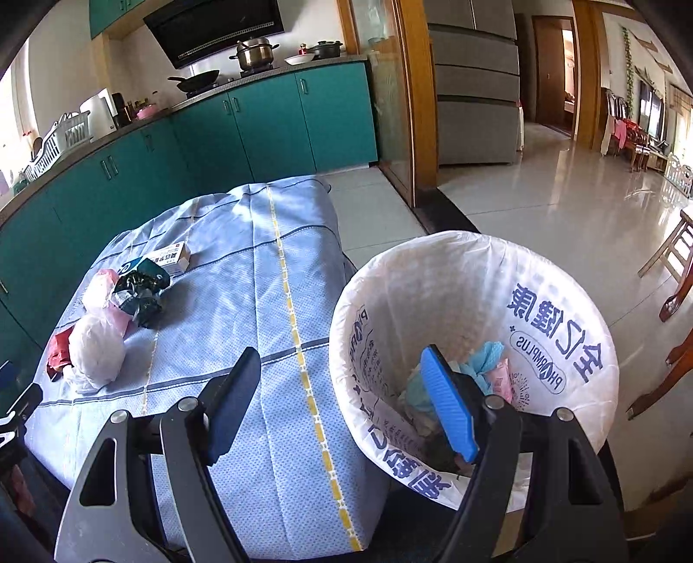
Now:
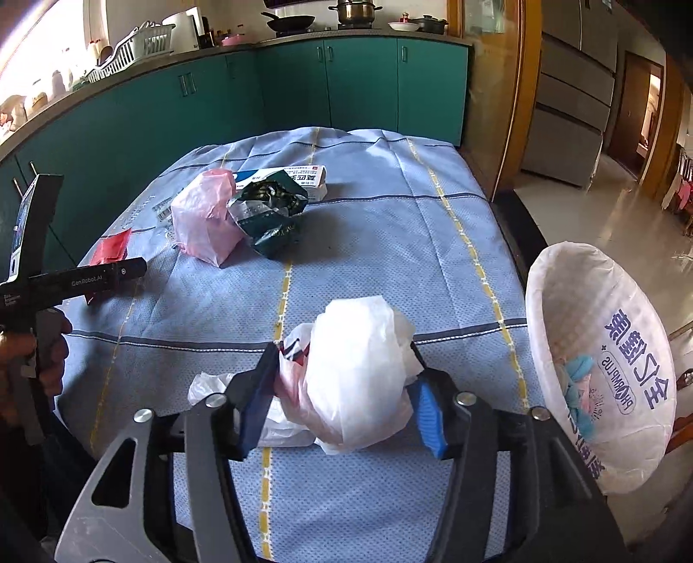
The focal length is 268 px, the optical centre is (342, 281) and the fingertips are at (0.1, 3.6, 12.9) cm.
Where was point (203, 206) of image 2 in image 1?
[99, 299]
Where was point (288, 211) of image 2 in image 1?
[151, 291]
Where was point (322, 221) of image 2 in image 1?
[180, 290]
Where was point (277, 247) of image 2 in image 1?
[144, 320]
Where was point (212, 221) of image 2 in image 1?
[106, 309]
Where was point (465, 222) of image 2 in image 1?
[290, 257]
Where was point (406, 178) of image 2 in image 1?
[254, 229]
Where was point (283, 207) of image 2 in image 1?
[143, 289]
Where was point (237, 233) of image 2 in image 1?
[125, 314]
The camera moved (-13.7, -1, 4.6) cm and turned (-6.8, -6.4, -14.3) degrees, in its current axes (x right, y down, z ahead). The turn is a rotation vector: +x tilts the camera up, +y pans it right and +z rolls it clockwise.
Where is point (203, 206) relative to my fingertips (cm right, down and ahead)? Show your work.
In image 1: (99, 299)
Lens distortion: too large to triangulate
Depth by eye: about 19.4 cm
Right of the camera: about -11.6 cm
Down from the camera: about -6.2 cm
Offset = (right, down, depth) - fingertips = (-11.6, -6.2, 19.4) - (0.1, 3.6, 12.9) = (-11.7, -9.8, 6.5) cm
Is that point where the fingertips would close? no
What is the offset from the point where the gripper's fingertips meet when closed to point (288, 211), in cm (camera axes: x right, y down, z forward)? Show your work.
In image 1: (151, 291)
Lens distortion: too large to triangulate
Depth by eye: about 21.8 cm
Right of the camera: about -4.6 cm
Down from the camera: about -5.9 cm
Offset = (right, down, depth) - fingertips = (-4.6, -5.9, 21.8) - (0.1, 3.6, 12.9) = (-4.7, -9.5, 8.9) cm
Is that point where the fingertips would close? no
